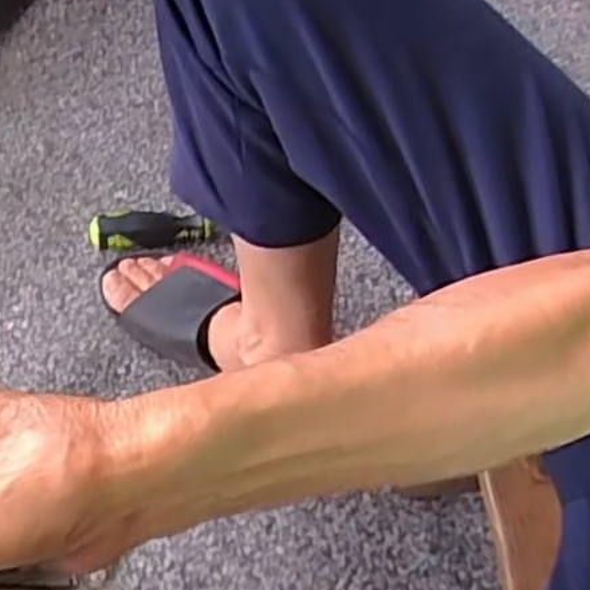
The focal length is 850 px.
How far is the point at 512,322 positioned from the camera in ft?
1.06

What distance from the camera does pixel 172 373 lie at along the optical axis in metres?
0.74

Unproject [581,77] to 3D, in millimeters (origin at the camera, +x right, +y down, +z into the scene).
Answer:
(302, -235, 929)

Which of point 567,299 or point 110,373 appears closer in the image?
point 567,299

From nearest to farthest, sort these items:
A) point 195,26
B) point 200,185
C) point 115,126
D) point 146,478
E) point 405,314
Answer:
point 146,478, point 405,314, point 195,26, point 200,185, point 115,126

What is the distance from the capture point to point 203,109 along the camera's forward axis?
449 millimetres

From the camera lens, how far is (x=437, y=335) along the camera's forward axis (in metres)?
0.32

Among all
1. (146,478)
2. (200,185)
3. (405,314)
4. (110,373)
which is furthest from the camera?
(110,373)

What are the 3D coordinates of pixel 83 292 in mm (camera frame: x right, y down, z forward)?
(-188, -2, 746)

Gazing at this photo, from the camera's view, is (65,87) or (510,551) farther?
(65,87)

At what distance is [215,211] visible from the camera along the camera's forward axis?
0.50m

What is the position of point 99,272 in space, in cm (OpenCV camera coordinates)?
(-17.6, -2.0, 75.2)

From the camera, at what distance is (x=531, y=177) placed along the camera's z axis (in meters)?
0.42

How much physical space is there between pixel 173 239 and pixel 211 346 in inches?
5.27

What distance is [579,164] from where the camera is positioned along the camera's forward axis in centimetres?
43.6

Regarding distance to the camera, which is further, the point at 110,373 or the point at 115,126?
the point at 115,126

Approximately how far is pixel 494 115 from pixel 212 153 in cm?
15.3

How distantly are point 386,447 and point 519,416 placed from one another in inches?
2.13

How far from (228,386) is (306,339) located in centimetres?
32.4

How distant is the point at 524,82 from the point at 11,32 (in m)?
0.59

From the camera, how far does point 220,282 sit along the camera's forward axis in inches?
27.56

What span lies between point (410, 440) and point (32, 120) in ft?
2.00

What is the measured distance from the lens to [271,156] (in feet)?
1.53
